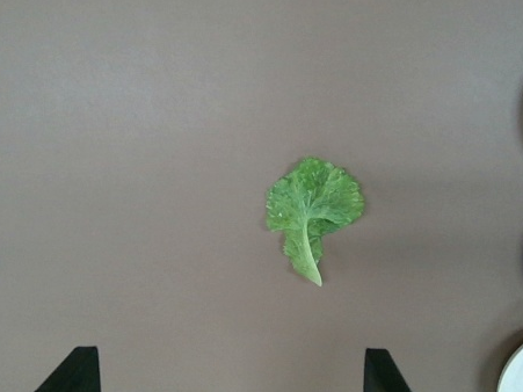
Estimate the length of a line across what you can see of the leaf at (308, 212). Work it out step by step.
Real size: about 13.9 cm
Edges: (285, 254), (335, 167)
Size in the image = sqrt((335 - 285)^2 + (254 - 167)^2) = 100 px
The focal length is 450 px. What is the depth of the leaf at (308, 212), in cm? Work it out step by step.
Depth = focal length * real size / size in the image = 450 * 13.9 / 100 = 62.5 cm
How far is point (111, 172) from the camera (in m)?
0.624
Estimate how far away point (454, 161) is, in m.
0.613
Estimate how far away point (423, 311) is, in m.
0.650
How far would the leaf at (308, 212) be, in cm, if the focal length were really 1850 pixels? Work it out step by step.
Depth = focal length * real size / size in the image = 1850 * 13.9 / 100 = 257.1 cm
